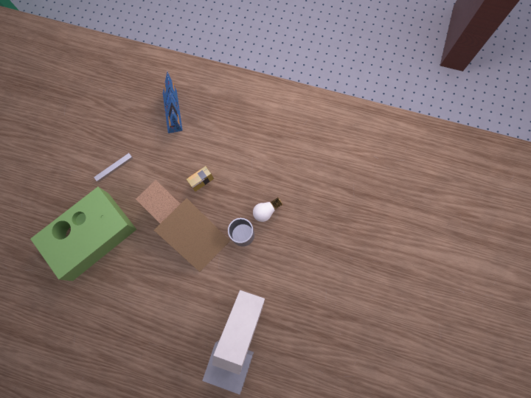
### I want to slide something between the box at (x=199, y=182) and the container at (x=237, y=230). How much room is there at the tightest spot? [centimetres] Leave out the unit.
14.2

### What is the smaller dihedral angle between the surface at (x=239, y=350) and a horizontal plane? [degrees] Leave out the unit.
33

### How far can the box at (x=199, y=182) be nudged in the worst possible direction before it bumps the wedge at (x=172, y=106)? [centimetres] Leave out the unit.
14.4

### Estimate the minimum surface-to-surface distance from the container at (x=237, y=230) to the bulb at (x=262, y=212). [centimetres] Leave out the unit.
2.0

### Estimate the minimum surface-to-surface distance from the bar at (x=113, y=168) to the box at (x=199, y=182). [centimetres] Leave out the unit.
18.0

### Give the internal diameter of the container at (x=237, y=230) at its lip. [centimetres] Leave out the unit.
5.7

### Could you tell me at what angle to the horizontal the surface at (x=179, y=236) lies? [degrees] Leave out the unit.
34

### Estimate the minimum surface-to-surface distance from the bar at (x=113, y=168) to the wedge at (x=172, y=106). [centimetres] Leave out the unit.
11.9

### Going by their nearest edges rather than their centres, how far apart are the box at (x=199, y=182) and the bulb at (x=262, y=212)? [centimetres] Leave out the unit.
14.1

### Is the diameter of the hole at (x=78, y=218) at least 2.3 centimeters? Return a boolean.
True

